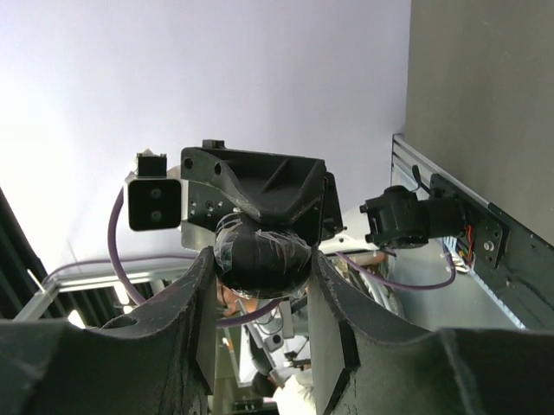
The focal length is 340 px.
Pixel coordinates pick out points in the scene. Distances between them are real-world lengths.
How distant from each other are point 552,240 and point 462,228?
0.148 m

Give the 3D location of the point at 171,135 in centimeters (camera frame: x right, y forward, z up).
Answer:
(-23.2, 74.8, 16.6)

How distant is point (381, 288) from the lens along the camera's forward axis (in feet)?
2.747

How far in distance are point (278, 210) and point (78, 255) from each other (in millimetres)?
905

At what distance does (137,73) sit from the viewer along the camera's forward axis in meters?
0.685

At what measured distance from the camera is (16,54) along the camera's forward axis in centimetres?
65.6

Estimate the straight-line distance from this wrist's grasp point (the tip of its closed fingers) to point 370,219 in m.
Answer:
0.388

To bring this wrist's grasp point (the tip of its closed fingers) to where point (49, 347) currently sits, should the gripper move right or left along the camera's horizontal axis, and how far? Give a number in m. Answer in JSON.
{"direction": "left", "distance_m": 0.018}

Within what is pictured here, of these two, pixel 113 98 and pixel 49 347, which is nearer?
pixel 49 347

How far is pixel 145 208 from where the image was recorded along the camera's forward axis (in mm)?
263

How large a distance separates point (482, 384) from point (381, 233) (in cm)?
48.6

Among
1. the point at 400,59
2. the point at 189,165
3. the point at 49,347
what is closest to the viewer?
the point at 49,347

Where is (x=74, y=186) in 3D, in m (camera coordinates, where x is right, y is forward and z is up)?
(-0.474, 0.790, 0.056)

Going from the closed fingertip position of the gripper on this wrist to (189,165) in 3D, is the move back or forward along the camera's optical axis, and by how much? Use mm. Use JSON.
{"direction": "forward", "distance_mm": 89}

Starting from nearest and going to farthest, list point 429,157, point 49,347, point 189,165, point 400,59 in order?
point 49,347 < point 189,165 < point 429,157 < point 400,59

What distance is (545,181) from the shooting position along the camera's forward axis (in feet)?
1.179

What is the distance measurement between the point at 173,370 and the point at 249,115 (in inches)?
28.30

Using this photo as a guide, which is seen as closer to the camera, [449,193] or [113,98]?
[449,193]

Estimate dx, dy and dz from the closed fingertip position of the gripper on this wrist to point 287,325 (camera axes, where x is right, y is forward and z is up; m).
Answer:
(0.033, 0.750, -0.286)

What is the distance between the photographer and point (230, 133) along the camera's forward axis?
755mm

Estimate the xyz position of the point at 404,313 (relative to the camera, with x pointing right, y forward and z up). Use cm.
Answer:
(32.0, 84.5, -25.9)

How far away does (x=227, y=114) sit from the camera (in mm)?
735

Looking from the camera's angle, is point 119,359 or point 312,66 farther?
point 312,66

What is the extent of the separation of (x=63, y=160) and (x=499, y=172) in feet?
2.751

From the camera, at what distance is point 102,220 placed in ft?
2.748

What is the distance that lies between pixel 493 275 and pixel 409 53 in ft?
1.420

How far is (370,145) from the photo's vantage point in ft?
2.581
